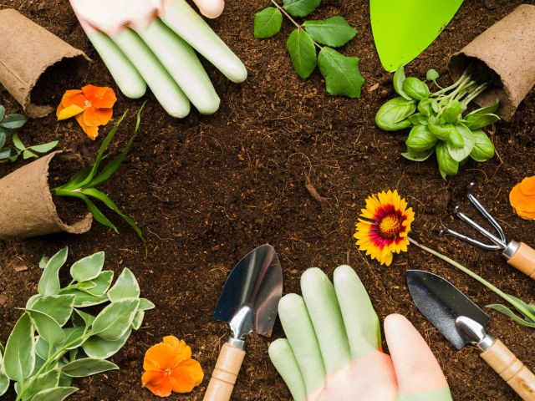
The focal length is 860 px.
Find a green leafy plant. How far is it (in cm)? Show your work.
Location: (99, 176)
Edge pixels: (96, 220), (124, 113)
Apparent size = √((124 − 96)² + (220 − 113)²) = 111 px
Actual size ≈ 9.0 cm
Distance from the camera = focal length × actual size ÷ apparent size = 860 × 9.0 ÷ 111 = 69.7 cm
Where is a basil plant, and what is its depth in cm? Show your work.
Location: (440, 120)
Edge pixels: (391, 98), (493, 145)
Apparent size = √((493 − 391)² + (145 − 98)²) = 112 px
Actual size ≈ 9.1 cm
Distance from the camera = focal length × actual size ÷ apparent size = 860 × 9.1 ÷ 112 = 69.9 cm
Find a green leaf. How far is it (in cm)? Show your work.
Location: (20, 350)
Edge pixels: (16, 381), (25, 312)
Apparent size = √((25 − 16)² + (381 − 312)²) = 70 px
Actual size ≈ 5.6 cm
Distance from the camera = focal length × actual size ÷ apparent size = 860 × 5.6 ÷ 70 = 68.8 cm
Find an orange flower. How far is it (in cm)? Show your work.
Location: (170, 368)
Edge pixels: (144, 360), (202, 377)
Apparent size = √((202 − 144)² + (377 − 360)²) = 60 px
Actual size ≈ 5.0 cm
Distance from the camera = focal length × actual size ÷ apparent size = 860 × 5.0 ÷ 60 = 71.7 cm
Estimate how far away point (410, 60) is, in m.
0.73
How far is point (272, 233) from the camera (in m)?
0.73
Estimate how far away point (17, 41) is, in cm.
71.4
